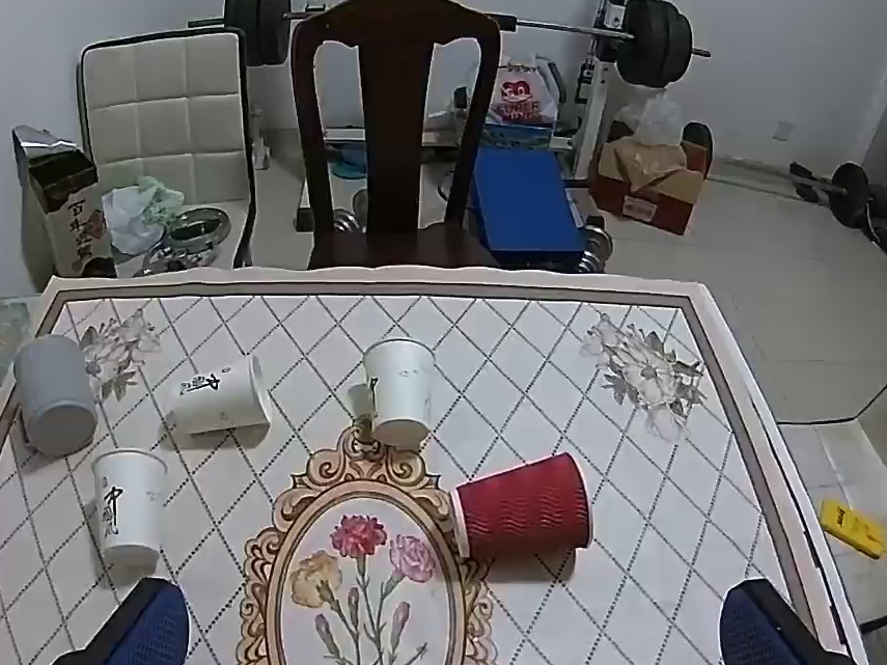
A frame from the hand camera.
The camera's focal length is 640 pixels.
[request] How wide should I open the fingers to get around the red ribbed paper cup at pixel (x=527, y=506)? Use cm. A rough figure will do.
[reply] about 7 cm
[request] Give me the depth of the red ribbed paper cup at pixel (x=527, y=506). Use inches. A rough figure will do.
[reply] about 20 in
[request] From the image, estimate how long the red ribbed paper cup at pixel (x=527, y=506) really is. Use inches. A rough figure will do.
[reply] about 4 in
